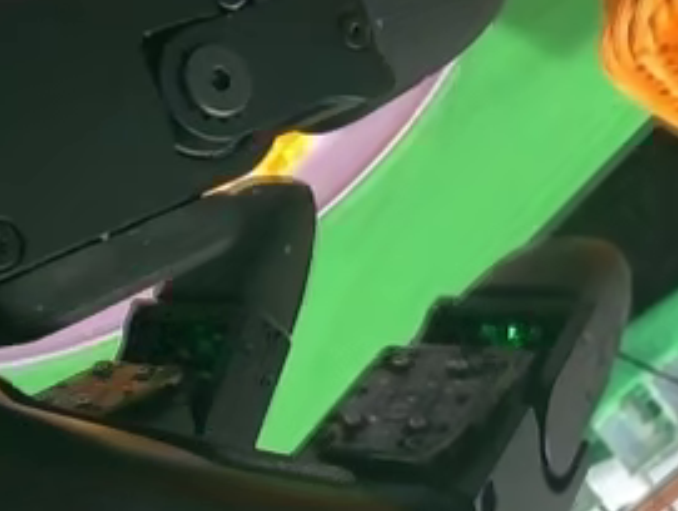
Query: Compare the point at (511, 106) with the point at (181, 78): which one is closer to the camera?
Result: the point at (181, 78)
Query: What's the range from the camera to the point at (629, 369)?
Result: about 0.804 m
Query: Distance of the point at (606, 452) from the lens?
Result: about 0.860 m
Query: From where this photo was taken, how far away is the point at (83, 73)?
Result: about 0.079 m
